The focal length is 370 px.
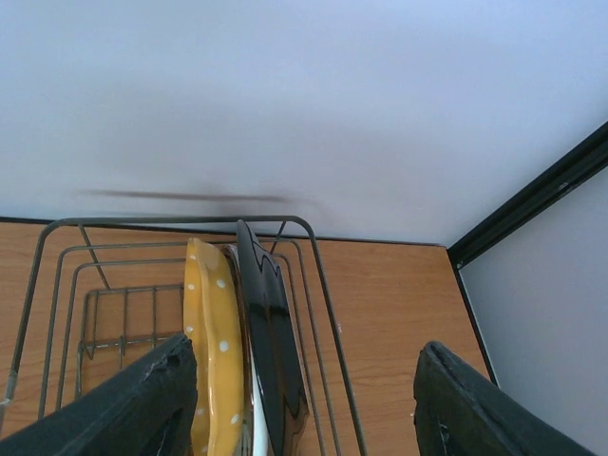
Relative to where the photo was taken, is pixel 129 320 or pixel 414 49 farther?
pixel 129 320

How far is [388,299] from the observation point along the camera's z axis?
1.728 feet

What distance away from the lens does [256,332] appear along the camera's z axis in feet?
0.786

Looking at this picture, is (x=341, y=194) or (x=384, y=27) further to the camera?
(x=341, y=194)

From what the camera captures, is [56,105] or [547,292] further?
[547,292]

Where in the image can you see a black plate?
[271, 332]

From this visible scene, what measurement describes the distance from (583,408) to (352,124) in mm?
435

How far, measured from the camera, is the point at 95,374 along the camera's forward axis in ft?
1.230

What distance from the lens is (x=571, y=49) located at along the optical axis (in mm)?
323

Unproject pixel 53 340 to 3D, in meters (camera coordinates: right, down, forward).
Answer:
(-0.259, 0.119, 0.381)

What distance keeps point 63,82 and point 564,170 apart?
21.30 inches

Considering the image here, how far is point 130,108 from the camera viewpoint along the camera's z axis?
1.073 ft

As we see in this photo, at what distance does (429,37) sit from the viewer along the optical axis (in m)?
0.299

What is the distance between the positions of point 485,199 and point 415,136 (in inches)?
7.62

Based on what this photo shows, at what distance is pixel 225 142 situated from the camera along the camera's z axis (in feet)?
1.233

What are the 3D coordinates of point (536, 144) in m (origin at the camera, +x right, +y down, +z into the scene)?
(0.271, -0.095, 0.430)

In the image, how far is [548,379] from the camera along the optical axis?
0.484m

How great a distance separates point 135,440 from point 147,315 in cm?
39.0
